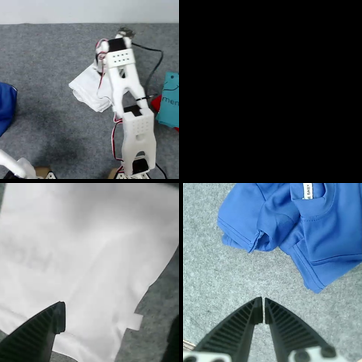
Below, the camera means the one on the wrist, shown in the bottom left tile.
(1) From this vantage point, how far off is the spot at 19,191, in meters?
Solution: The spot at 19,191 sits about 0.173 meters away.
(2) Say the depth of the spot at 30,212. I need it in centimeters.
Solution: Somewhere near 17.8 centimeters.
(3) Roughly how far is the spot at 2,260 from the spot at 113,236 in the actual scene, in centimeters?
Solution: Around 11.0 centimeters.
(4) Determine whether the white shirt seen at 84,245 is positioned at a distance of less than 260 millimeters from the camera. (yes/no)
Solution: Yes.
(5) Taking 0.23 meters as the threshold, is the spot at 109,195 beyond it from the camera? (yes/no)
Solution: No.
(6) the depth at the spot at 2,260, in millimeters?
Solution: Roughly 193 millimeters.
